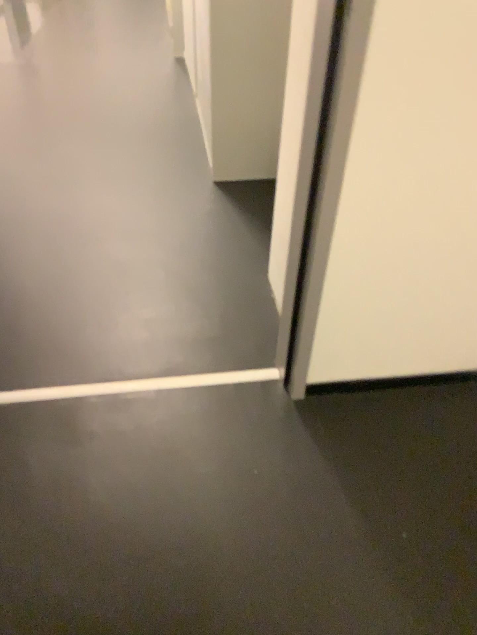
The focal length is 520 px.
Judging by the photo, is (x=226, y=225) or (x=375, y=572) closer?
(x=375, y=572)

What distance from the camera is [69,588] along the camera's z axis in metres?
1.06

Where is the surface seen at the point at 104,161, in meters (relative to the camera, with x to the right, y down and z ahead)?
(-0.66, -0.74, 2.58)

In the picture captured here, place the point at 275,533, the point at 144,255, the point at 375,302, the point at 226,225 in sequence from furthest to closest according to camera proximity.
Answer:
the point at 226,225 → the point at 144,255 → the point at 375,302 → the point at 275,533

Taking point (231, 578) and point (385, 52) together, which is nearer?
point (385, 52)

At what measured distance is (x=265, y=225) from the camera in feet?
7.11

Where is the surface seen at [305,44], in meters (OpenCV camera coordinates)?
(0.16, -0.61, 1.20)

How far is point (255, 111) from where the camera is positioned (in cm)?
226

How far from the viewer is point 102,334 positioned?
1622 mm

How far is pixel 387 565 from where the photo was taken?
1.11 metres

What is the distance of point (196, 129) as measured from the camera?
9.65 ft

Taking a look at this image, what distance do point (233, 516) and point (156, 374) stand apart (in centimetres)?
48

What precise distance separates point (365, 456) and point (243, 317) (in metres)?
0.60

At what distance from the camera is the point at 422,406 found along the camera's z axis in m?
1.44

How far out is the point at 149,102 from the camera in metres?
3.26

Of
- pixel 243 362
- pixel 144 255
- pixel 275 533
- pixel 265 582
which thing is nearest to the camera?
pixel 265 582

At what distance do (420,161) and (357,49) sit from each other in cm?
27

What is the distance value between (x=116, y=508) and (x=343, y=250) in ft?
2.55

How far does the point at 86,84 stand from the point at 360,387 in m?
2.97

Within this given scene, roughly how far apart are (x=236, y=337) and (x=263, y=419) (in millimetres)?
325

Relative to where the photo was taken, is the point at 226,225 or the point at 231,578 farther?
the point at 226,225

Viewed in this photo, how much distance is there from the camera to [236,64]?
212cm

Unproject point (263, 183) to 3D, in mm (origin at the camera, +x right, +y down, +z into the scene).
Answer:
(122, -601, 2455)
